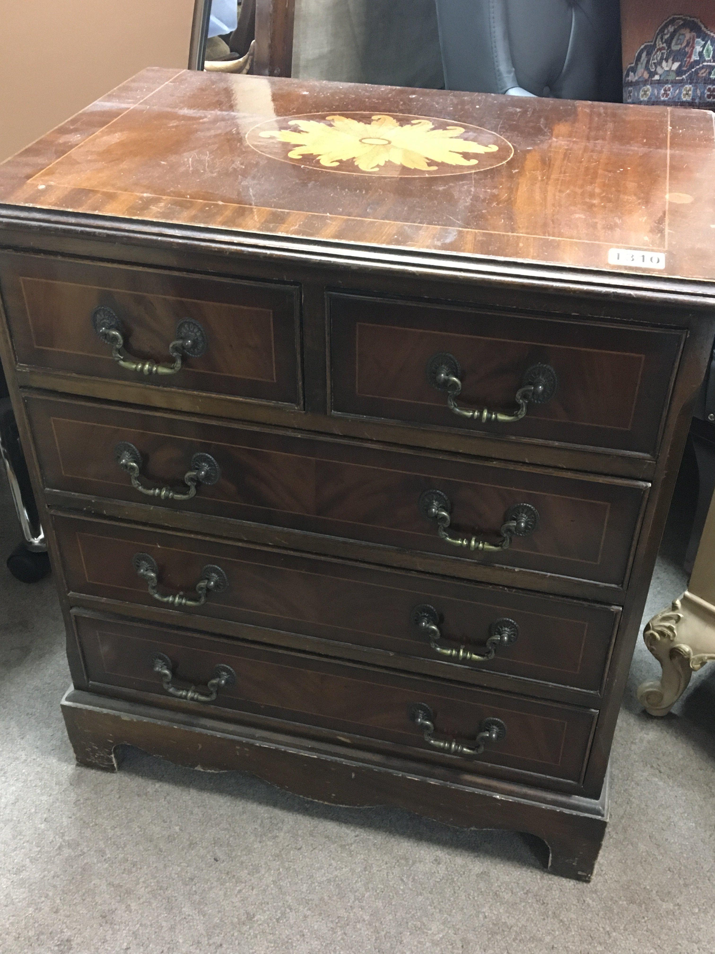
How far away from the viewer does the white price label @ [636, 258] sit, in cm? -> 98.6
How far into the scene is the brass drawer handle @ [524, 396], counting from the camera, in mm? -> 1016
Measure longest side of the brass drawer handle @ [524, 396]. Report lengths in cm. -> 9.5
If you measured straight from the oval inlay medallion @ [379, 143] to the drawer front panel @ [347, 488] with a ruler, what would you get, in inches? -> 12.1
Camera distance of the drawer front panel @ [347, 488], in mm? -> 1119
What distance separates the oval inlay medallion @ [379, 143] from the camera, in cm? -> 118.1
